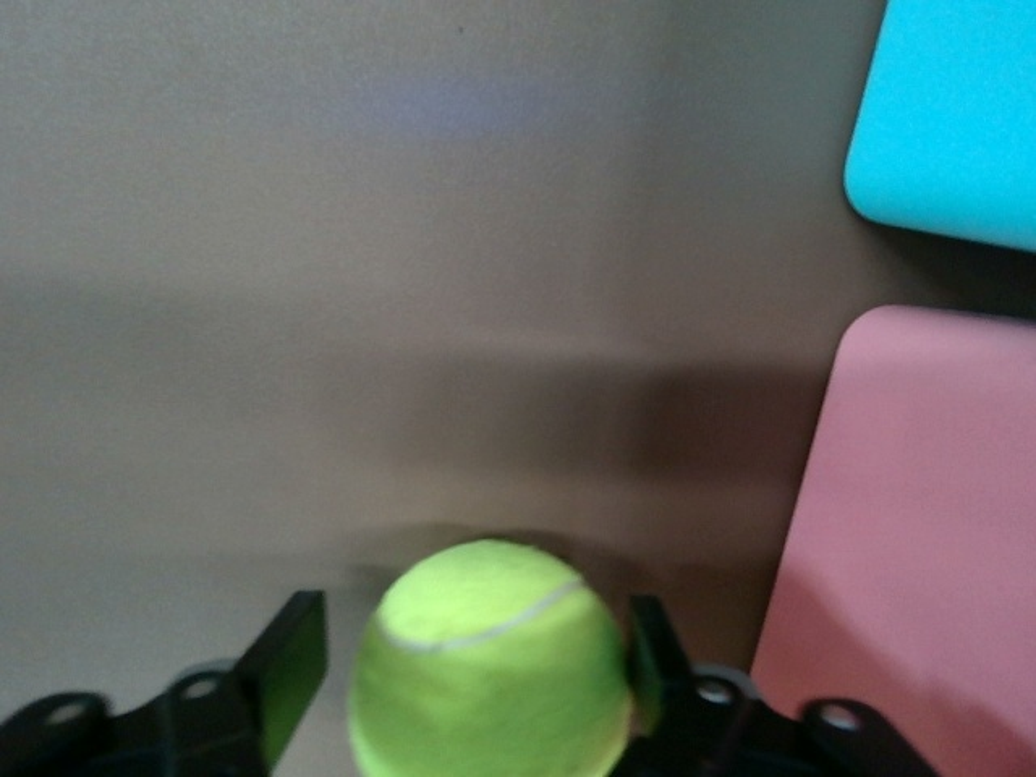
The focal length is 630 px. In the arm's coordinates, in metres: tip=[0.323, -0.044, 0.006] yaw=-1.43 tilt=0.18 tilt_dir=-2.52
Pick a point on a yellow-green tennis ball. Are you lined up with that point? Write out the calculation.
Yellow-green tennis ball: at (488, 672)
Where the gripper would land: (480, 619)
Gap right in the image ≈ 0.001 m
Gap up in the image ≈ 0.012 m (measured parallel to the ground, though from here the point appears below the landing spot)
Image right, in the arm's axes = (cos(yaw), sin(yaw)) = (cos(-1.43), sin(-1.43)) = (0.140, -0.990)
Image up, in the arm's axes = (-sin(yaw), cos(yaw)) = (0.990, 0.140)
Move = gap right · image right + gap up · image up = 0.001 · (0.140, -0.990) + 0.012 · (0.990, 0.140) = (0.012, 0.001) m
New position = tip + move = (0.323, -0.044) + (0.012, 0.001) = (0.335, -0.043) m
Distance to move = √(0.012² + 0.001²) = 0.012 m
Lined up (within 0.02 m)? 0.012 < 0.02, so yes
